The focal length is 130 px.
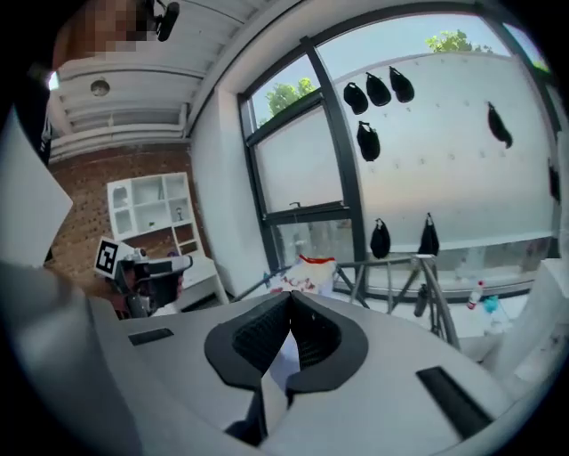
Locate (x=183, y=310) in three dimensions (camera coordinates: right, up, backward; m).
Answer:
(-1.568, -1.204, -1.459)

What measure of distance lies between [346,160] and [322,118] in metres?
0.393

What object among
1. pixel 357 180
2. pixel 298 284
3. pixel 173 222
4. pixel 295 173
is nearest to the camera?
pixel 298 284

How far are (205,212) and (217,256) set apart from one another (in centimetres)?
65.0

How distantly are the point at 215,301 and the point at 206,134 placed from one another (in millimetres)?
2317

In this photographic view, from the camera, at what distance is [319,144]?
2.797 ft

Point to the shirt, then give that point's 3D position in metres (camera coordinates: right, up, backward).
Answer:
(308, 271), at (0.079, -0.206, -0.616)

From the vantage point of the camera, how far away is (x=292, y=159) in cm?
101.8

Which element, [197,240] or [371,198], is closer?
[371,198]

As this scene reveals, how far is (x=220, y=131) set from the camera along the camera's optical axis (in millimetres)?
1024

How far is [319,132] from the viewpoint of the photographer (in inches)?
32.44

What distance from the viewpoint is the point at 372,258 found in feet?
2.791

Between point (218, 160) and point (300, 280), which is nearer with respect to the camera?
point (300, 280)

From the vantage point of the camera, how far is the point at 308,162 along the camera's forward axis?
3.102ft

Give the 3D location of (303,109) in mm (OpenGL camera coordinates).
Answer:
(89, 867, -796)

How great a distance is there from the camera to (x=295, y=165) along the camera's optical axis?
1.016 metres

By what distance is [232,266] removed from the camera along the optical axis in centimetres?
147.4

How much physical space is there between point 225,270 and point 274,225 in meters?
0.986
